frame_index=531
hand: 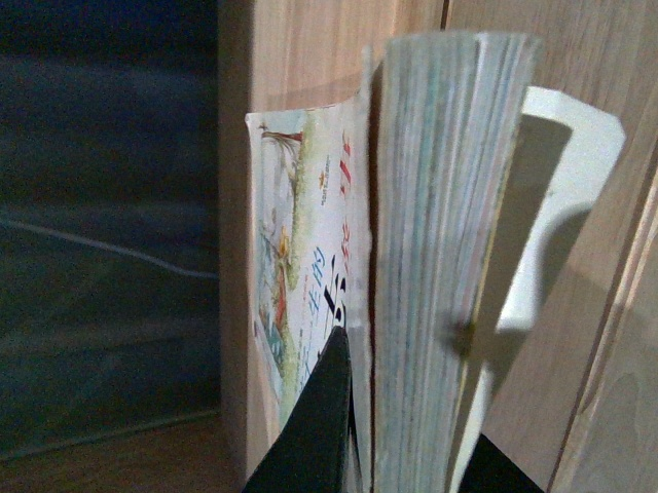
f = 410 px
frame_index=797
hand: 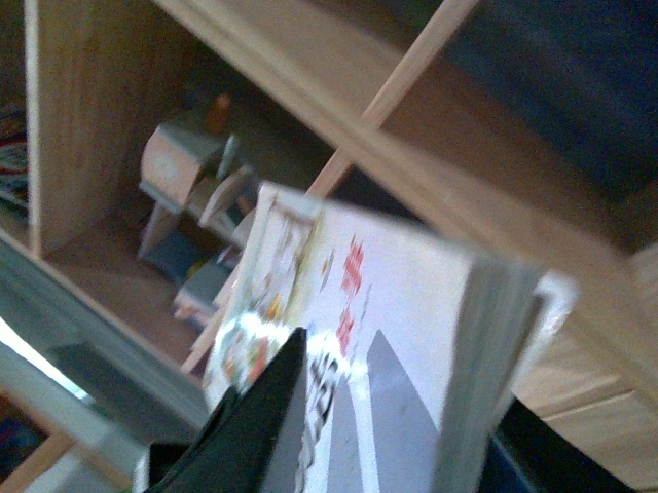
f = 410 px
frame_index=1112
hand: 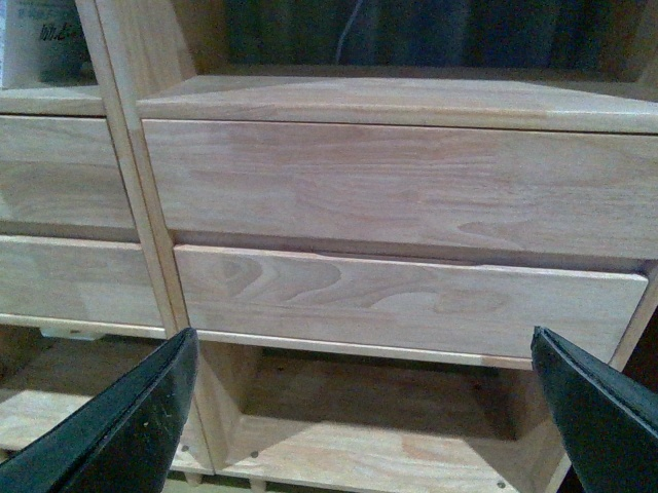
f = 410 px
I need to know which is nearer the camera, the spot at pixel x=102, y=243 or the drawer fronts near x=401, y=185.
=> the drawer fronts near x=401, y=185
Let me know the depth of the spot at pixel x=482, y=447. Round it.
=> 0.81 m
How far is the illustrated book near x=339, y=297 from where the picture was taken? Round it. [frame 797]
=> 0.12 m
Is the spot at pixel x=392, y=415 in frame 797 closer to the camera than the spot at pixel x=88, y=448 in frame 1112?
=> nope
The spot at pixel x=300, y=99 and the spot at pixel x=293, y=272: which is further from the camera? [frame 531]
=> the spot at pixel x=300, y=99
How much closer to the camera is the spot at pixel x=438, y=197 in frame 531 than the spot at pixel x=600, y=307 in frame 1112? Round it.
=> 0.42 m
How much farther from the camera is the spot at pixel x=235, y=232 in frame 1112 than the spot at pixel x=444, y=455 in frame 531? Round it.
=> 0.43 m
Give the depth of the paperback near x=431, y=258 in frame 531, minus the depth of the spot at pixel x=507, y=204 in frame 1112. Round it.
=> -0.36 m
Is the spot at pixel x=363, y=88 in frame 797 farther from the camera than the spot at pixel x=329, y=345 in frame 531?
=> yep
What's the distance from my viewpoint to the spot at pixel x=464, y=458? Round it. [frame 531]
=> 0.06 m
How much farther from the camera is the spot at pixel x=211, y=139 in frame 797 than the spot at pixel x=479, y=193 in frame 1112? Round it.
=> 0.11 m
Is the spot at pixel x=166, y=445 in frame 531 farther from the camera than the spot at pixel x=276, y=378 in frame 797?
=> yep
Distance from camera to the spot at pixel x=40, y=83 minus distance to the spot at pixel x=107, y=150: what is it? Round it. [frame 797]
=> -0.19 m
